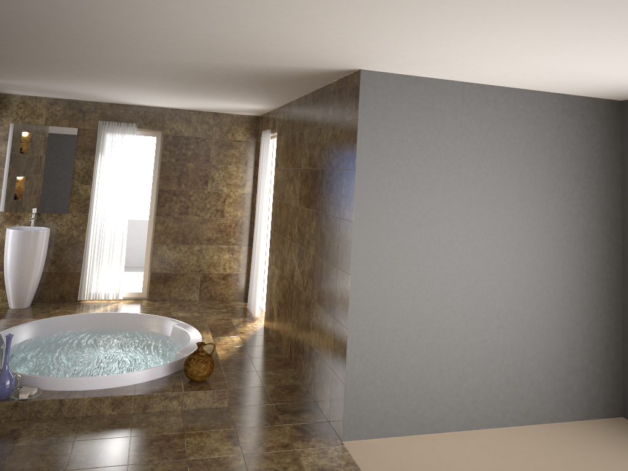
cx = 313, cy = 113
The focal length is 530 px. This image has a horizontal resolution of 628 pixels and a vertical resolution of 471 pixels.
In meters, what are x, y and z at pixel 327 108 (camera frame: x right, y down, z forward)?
(0.12, -0.04, 4.44)

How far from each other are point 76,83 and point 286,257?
8.97ft

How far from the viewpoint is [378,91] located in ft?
12.5

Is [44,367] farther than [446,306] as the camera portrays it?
Yes

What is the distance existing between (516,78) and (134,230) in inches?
294

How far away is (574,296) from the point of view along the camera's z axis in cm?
412

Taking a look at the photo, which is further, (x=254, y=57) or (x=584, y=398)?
(x=584, y=398)

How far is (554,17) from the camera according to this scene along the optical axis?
7.81ft

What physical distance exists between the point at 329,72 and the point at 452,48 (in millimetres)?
1137

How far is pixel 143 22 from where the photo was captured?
2.88 metres

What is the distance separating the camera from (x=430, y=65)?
354 cm

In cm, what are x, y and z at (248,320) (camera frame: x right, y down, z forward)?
(-76, 241, 619)

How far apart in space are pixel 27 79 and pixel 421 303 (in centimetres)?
424

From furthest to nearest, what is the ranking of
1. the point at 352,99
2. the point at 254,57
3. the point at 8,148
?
the point at 8,148, the point at 352,99, the point at 254,57

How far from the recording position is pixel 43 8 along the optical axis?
8.97ft

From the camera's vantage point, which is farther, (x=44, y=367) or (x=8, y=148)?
(x=8, y=148)

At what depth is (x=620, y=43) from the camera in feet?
8.99

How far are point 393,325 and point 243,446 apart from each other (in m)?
1.22

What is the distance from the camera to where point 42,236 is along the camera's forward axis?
20.3ft

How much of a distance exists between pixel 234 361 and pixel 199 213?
255 cm

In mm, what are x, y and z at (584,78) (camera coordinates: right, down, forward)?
(1864, -240, 3649)

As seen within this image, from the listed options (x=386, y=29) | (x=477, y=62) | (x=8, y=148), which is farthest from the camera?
(x=8, y=148)

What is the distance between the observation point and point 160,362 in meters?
4.48
